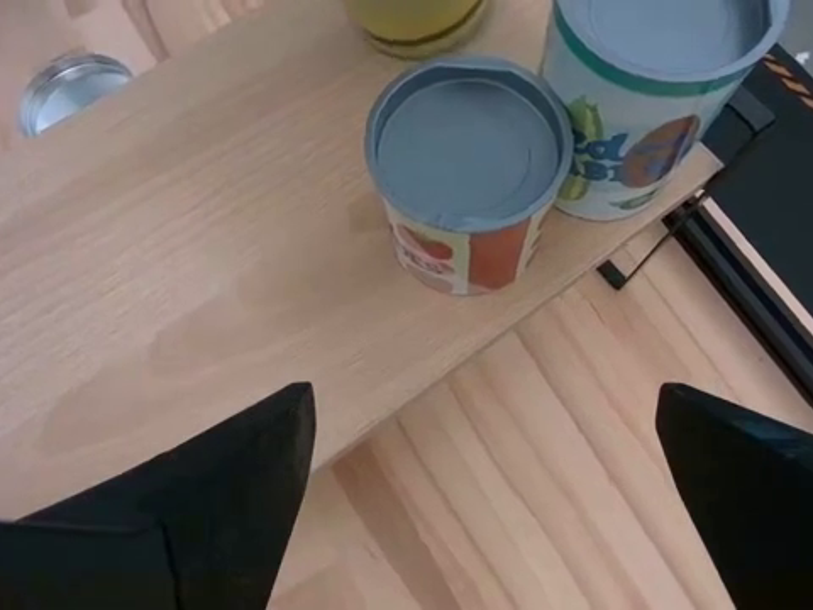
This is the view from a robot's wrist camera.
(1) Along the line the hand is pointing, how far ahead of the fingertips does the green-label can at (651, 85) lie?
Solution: 6.3 cm
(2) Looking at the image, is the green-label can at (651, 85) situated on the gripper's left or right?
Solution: right
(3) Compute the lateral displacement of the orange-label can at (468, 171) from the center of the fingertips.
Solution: 0.2 cm left
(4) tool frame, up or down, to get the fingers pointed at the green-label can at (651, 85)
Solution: up
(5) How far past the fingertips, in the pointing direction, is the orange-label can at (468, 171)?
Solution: 8.8 cm
